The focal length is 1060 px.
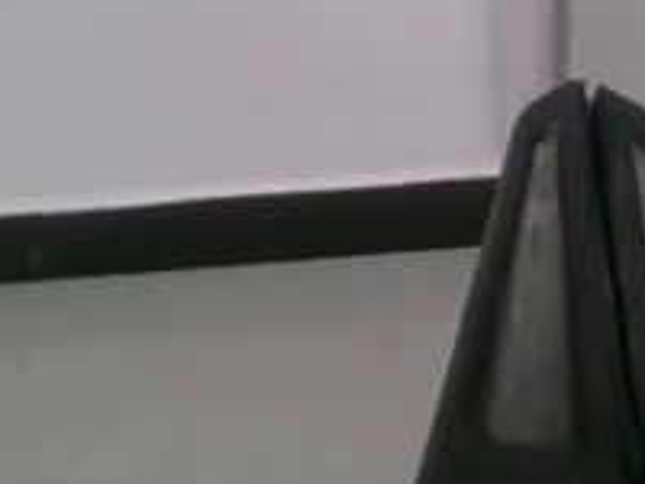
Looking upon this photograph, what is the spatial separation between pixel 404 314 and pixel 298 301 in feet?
0.231

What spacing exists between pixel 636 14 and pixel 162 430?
15.96 inches

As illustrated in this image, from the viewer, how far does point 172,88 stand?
645 mm

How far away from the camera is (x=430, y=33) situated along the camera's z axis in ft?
2.011

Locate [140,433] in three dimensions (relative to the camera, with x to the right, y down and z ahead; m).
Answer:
(-0.104, 0.111, 0.654)

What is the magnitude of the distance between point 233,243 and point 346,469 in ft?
0.564

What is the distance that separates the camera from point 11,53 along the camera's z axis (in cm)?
63.2

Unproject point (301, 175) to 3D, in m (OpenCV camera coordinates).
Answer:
(-0.012, -0.043, 0.682)

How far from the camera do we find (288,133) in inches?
26.11

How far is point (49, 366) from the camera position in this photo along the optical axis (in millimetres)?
694

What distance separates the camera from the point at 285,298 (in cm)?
70.2

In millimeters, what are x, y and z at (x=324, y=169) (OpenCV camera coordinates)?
(2, -47, 680)

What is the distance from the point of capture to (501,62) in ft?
2.028

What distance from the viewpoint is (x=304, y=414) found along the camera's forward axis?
25.40 inches

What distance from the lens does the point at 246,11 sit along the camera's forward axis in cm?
60.9
